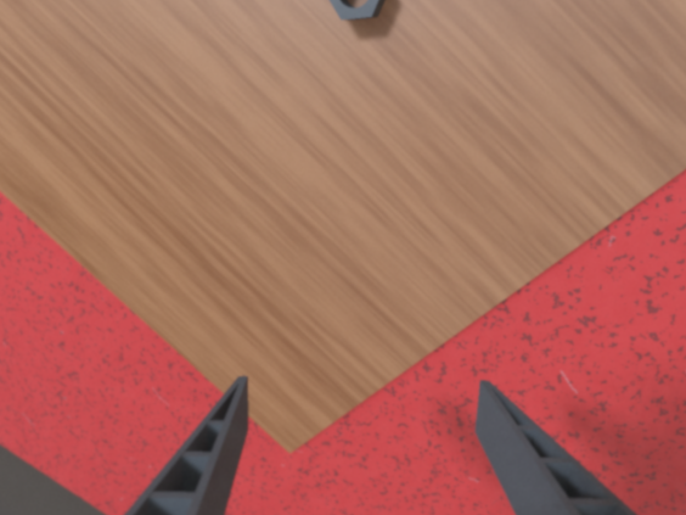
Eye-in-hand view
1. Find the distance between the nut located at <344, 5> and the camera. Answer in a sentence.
That's 177 millimetres.
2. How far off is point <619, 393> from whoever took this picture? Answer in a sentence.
I'd estimate 218 millimetres.
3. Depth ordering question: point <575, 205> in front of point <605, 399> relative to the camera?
Yes.
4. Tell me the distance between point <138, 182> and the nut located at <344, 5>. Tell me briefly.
Roughly 133 millimetres in a straight line.
